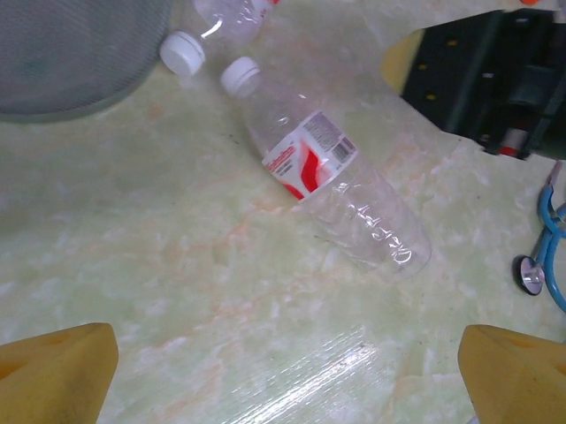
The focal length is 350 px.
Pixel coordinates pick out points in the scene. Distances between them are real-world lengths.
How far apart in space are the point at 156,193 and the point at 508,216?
1.310 feet

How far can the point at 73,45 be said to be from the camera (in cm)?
21.3

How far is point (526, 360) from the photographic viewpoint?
0.069m

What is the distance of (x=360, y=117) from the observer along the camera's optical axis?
367 millimetres

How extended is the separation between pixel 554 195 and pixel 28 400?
565 millimetres

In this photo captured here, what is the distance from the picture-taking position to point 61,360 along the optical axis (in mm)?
71

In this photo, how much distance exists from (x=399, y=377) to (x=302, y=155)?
0.744 feet

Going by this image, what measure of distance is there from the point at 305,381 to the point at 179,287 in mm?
131

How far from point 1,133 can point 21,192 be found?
0.045 m

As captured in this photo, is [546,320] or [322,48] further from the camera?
[546,320]

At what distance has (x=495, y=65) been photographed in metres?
0.172

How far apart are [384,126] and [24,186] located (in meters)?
0.331

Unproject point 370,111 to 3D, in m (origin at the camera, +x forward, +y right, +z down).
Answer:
(0.374, 0.095, -0.108)

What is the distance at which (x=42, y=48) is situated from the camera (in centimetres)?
20.1

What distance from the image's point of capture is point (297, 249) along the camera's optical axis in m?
0.312

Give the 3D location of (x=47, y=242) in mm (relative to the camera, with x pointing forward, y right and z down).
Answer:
(245, -168, 22)

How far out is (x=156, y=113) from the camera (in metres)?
0.291

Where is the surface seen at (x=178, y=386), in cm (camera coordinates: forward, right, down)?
(25.7, -7.8, 13.0)

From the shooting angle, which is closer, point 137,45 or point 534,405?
point 534,405

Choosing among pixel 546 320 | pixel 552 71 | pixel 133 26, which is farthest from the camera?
pixel 546 320

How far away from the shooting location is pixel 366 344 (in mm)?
318

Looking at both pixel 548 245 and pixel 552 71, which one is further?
pixel 548 245

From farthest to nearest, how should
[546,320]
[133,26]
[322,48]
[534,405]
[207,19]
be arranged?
[546,320]
[322,48]
[207,19]
[133,26]
[534,405]
